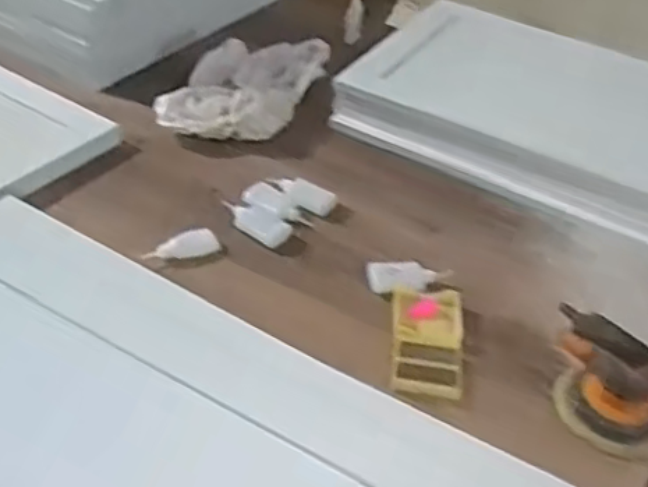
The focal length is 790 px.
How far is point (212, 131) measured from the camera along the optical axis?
1148 millimetres

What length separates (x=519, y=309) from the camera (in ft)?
3.173

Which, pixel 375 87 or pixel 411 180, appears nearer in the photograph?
pixel 411 180

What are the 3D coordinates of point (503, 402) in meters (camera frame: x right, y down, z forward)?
(0.191, 0.169, 0.835)

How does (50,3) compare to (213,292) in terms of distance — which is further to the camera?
(50,3)

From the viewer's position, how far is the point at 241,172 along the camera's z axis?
1109 mm

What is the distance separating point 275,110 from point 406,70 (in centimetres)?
23.7

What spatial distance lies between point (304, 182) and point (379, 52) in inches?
13.65

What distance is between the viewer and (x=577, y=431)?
2.656 ft

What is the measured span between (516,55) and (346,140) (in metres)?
0.354

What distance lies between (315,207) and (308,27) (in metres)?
0.806

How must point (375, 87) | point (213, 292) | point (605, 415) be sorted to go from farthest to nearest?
point (375, 87) → point (213, 292) → point (605, 415)

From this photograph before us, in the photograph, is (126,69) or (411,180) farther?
(126,69)

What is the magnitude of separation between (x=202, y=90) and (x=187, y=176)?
0.450 ft

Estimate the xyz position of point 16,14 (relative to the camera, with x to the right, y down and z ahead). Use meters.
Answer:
(-0.500, -0.371, 1.279)

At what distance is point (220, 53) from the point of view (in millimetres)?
1256

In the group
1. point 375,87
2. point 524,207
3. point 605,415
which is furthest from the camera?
point 375,87

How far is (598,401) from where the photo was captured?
79.4cm

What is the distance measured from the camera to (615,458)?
31.29 inches

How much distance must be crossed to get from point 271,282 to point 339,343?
13.8 cm

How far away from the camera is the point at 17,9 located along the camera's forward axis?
1.273 m

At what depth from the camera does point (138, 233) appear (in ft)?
3.785

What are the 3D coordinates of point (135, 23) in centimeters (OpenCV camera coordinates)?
(-30.4, -35.6, 127.6)
